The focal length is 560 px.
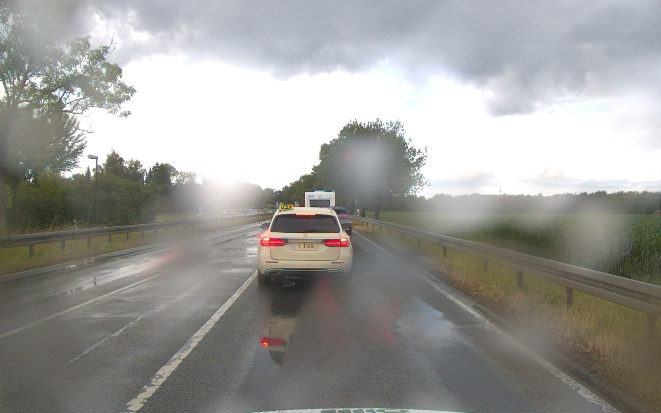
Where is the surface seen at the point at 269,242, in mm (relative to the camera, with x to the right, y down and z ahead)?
(-1202, 675, 9965)

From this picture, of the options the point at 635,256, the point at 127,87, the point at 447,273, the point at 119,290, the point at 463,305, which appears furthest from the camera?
the point at 127,87

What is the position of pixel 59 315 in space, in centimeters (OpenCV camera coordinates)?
(-390, 150, 782)

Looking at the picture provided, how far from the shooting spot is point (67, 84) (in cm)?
2265

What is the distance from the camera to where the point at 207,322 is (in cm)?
729

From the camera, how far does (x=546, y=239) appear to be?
2726cm

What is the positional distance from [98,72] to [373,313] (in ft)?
67.2

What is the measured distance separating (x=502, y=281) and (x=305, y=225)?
3.86 metres

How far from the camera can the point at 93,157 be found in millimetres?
33675

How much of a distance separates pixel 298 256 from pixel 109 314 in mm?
3252

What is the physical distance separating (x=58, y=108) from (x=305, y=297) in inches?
650

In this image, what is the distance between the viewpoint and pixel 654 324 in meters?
6.43

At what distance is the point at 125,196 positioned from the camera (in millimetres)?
56713

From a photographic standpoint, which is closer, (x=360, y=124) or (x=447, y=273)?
(x=447, y=273)

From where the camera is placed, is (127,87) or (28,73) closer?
(28,73)

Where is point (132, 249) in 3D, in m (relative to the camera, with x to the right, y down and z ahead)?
(-7.58, 1.64, 20.70)

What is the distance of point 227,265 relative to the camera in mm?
14325

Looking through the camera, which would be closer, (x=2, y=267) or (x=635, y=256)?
(x=2, y=267)

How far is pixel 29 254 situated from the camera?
17532 mm

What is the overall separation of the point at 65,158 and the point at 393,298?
5771 centimetres

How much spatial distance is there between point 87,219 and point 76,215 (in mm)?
1662

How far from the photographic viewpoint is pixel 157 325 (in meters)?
7.26

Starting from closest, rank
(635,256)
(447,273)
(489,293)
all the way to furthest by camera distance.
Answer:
(489,293), (447,273), (635,256)
